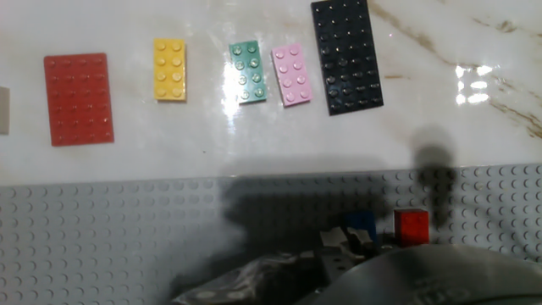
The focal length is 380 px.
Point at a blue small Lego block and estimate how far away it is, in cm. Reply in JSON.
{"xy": [358, 219], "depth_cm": 21.8}
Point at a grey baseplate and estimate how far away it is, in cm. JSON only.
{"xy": [104, 241], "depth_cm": 21.2}
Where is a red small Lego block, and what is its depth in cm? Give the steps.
Location: (76, 72)
Edges: (74, 55), (82, 144)
Size in pixels = √((82 − 74)² + (144 − 55)²) = 89 px
Actual size ≈ 4.7 cm
Depth = focal length × actual size / size in pixels = 380 × 4.7 / 89 = 20.1 cm
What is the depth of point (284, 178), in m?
0.22
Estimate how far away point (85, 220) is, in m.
0.21
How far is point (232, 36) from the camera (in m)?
0.22
